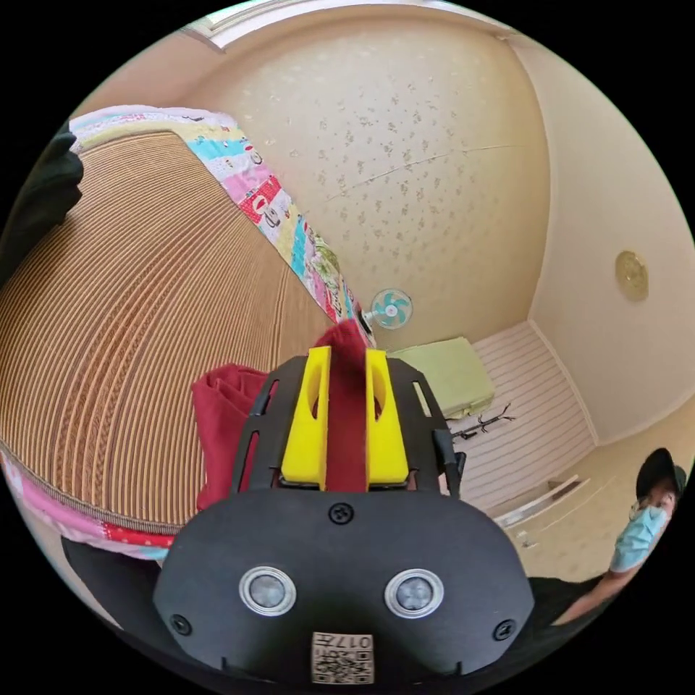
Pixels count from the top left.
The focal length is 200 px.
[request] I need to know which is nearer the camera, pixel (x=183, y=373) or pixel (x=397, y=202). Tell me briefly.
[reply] Between pixel (x=183, y=373) and pixel (x=397, y=202), the one that comes first in depth is pixel (x=183, y=373).
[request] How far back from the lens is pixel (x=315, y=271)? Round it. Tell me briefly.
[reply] The distance between the lens and pixel (x=315, y=271) is 132 cm.
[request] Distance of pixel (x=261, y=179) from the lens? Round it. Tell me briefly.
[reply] Pixel (x=261, y=179) appears at a camera distance of 89 cm.
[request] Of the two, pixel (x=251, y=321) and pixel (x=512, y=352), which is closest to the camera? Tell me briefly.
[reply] Of pixel (x=251, y=321) and pixel (x=512, y=352), the camera is closer to pixel (x=251, y=321).
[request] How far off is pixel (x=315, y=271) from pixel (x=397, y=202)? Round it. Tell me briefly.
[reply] The distance from pixel (x=397, y=202) to pixel (x=315, y=271) is 93 cm.
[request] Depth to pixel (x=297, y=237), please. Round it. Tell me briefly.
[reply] Pixel (x=297, y=237) is at a depth of 113 cm.
